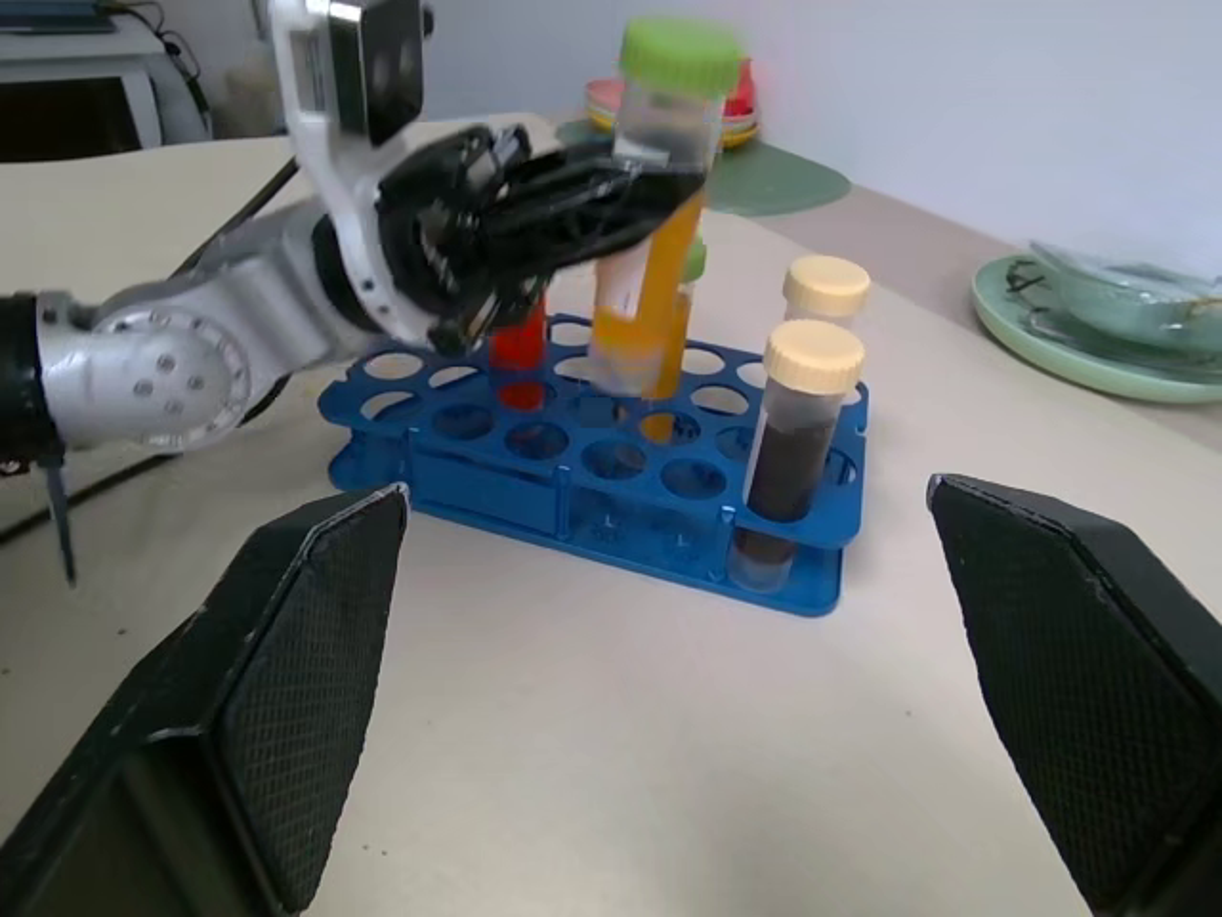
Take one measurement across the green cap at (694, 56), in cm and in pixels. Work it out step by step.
Actual size ≈ 3.7 cm
Opposite edges: (622, 44), (739, 65)
Size in the image = sqrt((739 - 622)^2 + (65 - 44)^2) = 119 px
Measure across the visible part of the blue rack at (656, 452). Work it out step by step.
Actual size ≈ 24.2 cm
Opposite edges: (350, 370), (862, 508)
Size in the image = sqrt((862 - 350)^2 + (508 - 370)^2) = 530 px
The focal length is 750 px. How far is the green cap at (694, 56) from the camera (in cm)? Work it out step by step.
Distance from the camera = focal length * actual size / size in the image = 750 * 3.7 / 119 = 23.3 cm
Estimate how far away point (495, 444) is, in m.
0.323
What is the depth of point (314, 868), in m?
0.071
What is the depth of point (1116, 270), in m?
0.513
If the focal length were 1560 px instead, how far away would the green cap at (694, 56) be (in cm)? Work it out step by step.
Distance from the camera = focal length * actual size / size in the image = 1560 * 3.7 / 119 = 48.5 cm
